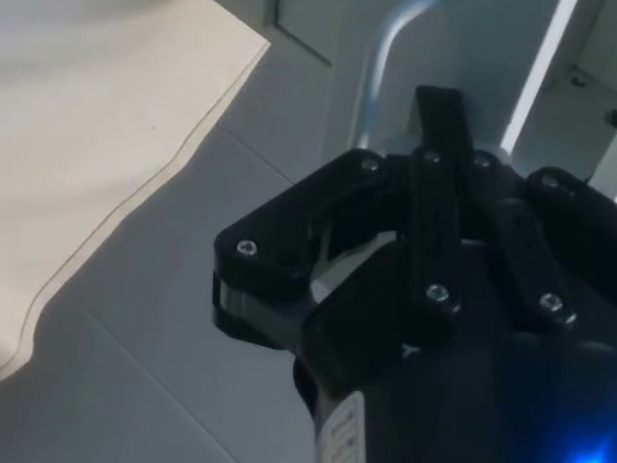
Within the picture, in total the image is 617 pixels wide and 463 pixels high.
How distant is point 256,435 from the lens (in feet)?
4.050

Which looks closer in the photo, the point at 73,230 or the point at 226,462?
the point at 73,230

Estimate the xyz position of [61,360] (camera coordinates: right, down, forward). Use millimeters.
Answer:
(-426, 223, 1369)

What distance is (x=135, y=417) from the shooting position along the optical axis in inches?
51.14

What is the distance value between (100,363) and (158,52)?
0.860 m

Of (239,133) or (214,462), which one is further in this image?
(239,133)

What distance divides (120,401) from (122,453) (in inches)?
3.26

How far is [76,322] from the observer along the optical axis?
1382mm

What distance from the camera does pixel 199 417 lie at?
1267 mm

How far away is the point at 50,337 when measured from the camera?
4.551 ft

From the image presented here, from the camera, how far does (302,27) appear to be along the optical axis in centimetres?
50.3

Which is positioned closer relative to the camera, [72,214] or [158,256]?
[72,214]

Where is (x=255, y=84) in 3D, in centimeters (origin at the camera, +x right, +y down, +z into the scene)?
(-9.6, -26.5, 141.2)

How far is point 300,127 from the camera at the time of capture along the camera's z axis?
4.457 feet

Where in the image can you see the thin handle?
(382, 45)

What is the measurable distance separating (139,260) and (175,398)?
0.253 metres

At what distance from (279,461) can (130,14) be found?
0.833 m

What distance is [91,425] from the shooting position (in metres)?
1.317
